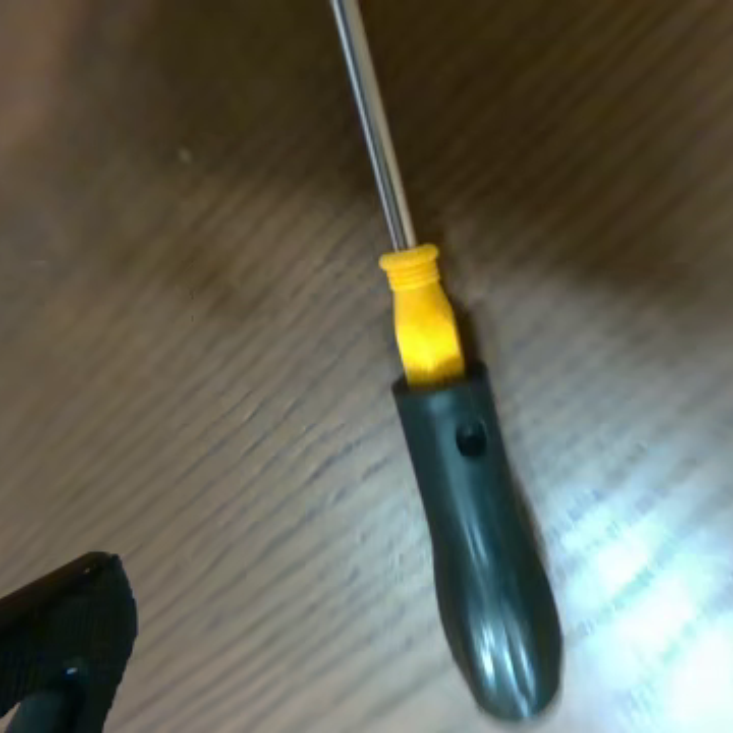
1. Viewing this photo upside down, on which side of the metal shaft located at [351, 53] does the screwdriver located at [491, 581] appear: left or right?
left
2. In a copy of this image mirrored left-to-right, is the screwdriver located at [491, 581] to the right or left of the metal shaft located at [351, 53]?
left
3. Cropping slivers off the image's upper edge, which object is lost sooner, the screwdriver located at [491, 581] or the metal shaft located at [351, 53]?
the metal shaft
